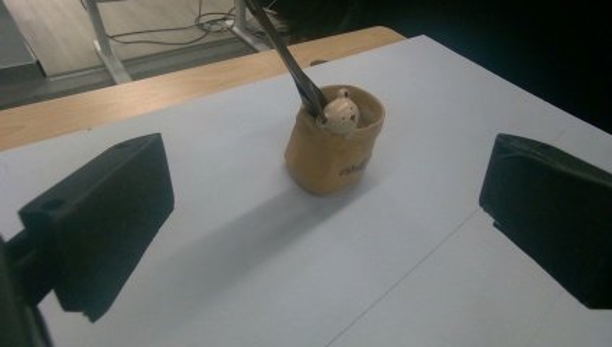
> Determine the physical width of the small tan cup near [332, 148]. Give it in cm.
~7.6cm
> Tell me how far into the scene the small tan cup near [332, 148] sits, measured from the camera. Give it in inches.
~10.2in
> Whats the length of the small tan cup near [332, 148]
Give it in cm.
~10.9cm
